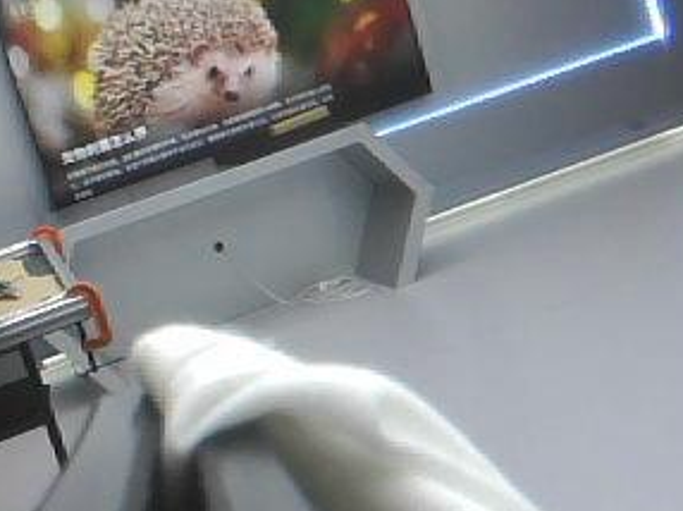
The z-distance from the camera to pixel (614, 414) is 10 ft.
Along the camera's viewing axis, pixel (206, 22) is 15 ft out.
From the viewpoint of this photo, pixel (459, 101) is 16 ft away.
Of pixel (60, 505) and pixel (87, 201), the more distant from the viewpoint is pixel (87, 201).
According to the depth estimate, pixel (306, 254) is 15 ft from the camera.
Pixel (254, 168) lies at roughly 15 ft from the camera.
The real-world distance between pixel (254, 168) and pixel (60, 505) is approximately 15 ft.
